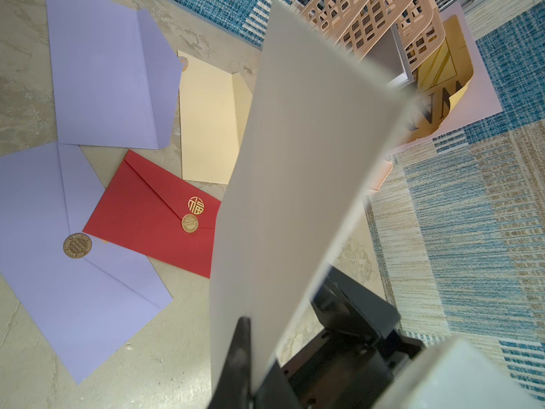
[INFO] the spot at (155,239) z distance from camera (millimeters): 281
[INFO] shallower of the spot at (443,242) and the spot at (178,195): spot at (178,195)
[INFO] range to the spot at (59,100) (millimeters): 241
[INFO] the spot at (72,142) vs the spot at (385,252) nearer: spot at (72,142)
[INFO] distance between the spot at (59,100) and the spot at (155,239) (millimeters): 187
